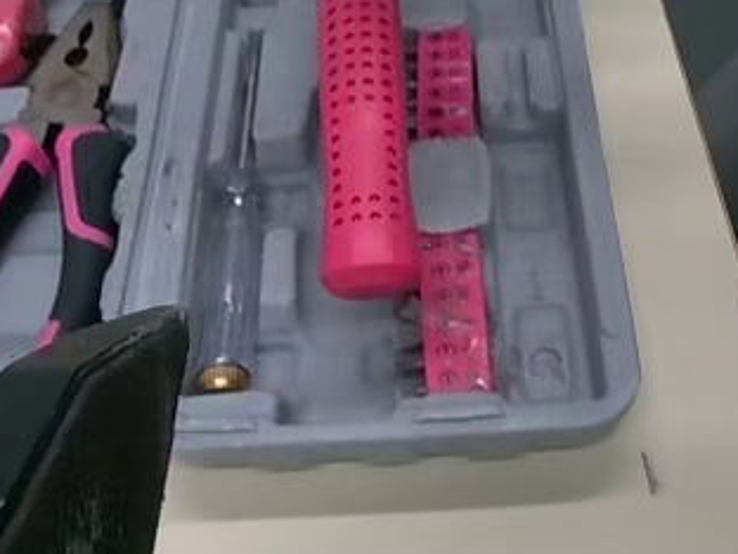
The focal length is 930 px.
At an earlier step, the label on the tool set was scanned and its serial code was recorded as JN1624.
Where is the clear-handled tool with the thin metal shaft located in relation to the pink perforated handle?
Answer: The clear-handled tool lies to the left of the pink perforated handle.
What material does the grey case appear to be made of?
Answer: Moulded plastic
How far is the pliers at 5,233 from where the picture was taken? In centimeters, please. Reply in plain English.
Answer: 27.3 centimetres from the camera.
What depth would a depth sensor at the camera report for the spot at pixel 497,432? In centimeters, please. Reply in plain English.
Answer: Maybe 21.0 centimetres.
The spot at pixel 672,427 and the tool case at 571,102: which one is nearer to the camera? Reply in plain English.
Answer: The spot at pixel 672,427 is closer.
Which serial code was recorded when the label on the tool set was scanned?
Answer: JN1624
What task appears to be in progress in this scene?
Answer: The gripper appears to be handling or organizing tools in an open case.
